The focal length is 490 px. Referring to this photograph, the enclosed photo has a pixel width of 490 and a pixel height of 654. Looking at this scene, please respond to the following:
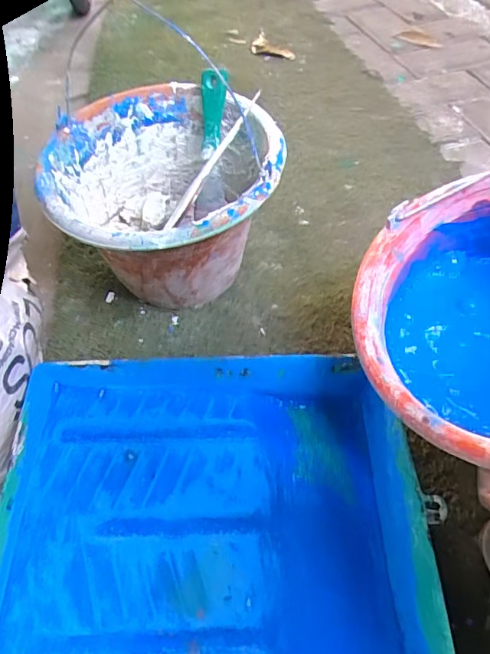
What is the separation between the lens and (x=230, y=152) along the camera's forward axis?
58.0 centimetres

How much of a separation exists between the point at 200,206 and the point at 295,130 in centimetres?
30.7

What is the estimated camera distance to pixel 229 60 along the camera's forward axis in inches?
37.13

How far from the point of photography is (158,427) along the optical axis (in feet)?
1.529

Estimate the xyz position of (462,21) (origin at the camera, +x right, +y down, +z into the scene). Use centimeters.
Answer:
(45.5, -63.9, 101.6)

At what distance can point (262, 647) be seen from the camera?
14.56 inches

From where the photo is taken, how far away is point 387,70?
90.9cm

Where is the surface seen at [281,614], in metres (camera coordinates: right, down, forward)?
(0.029, 0.227, 0.384)

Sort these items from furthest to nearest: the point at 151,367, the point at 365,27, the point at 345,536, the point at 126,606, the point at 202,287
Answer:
the point at 365,27, the point at 202,287, the point at 151,367, the point at 345,536, the point at 126,606

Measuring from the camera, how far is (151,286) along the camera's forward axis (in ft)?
1.762

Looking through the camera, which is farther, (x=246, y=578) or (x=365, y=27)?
(x=365, y=27)

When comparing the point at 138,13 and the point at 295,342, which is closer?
the point at 295,342

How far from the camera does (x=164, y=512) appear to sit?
16.48 inches

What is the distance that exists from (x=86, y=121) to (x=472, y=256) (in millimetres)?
434

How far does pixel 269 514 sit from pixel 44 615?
19.2 centimetres

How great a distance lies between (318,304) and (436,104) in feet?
1.599

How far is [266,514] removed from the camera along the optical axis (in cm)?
42.6

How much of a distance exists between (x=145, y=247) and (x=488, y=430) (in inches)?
12.45

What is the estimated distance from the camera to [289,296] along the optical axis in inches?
23.37

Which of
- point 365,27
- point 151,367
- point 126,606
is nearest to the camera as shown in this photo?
point 126,606

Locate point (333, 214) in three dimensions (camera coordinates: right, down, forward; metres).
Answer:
(0.124, -0.157, 0.680)

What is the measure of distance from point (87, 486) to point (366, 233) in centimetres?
46.4
